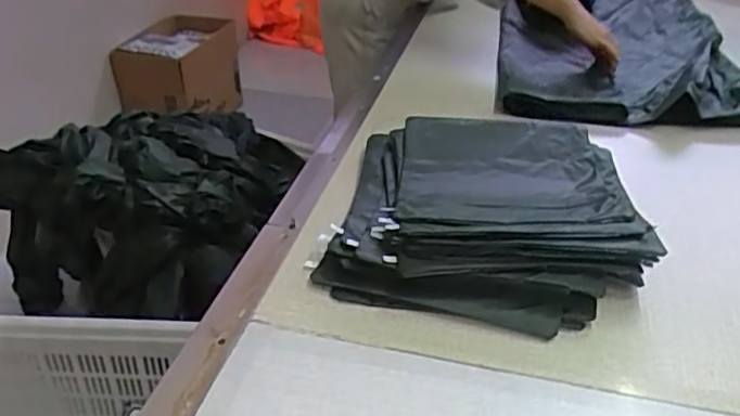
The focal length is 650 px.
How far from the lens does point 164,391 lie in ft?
1.972

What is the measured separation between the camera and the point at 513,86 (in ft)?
4.187

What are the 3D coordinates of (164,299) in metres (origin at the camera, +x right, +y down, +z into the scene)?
(-0.436, 0.194, 1.385)

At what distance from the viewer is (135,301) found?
140.4cm

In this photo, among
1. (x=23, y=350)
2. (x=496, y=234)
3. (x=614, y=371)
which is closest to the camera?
(x=614, y=371)

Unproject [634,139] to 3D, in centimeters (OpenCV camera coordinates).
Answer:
(43.1, -11.2, 106.5)

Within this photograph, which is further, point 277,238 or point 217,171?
point 217,171

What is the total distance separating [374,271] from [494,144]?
34.3 cm

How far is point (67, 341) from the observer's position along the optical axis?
123.3 centimetres

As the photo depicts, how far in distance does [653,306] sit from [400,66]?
72.6 centimetres

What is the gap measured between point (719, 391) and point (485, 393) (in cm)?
22.1

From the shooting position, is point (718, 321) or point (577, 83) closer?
point (718, 321)

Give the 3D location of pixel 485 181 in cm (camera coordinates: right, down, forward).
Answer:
(15.4, -3.6, 87.3)

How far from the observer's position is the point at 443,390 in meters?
0.604

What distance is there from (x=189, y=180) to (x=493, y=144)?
27.42 inches

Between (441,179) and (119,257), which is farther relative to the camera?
(119,257)

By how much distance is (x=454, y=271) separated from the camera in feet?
2.279

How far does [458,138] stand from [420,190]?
0.154 meters

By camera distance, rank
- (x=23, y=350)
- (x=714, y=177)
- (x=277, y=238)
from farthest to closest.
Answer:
(x=23, y=350)
(x=714, y=177)
(x=277, y=238)

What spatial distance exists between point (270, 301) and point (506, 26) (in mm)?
1059

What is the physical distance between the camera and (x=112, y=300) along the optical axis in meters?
1.420

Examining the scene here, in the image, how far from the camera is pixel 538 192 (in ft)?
2.791

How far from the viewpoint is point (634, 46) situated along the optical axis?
4.521 ft
